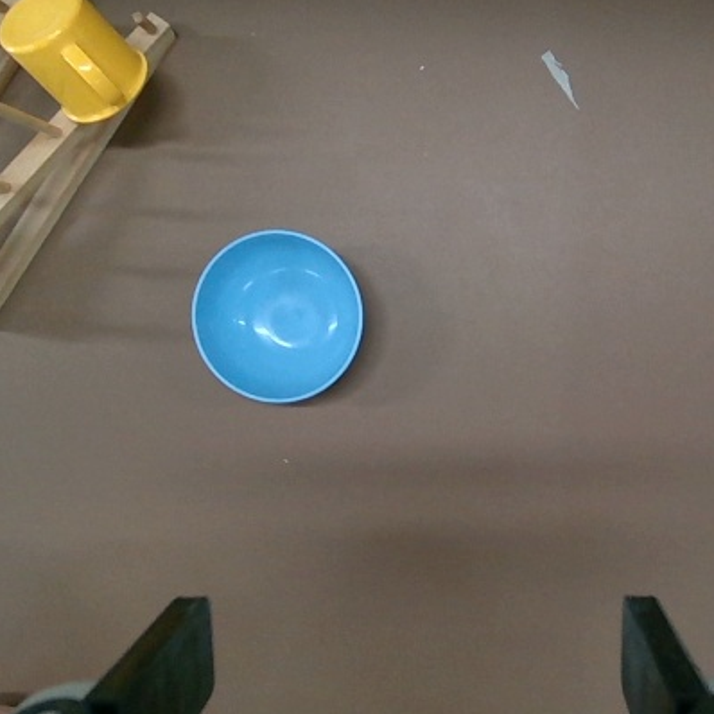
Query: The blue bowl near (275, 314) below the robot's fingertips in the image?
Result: no
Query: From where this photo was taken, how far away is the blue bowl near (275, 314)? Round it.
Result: 0.58 meters
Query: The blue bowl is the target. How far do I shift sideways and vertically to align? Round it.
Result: left by 0.15 meters, up by 0.05 meters
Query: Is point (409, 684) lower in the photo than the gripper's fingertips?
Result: yes
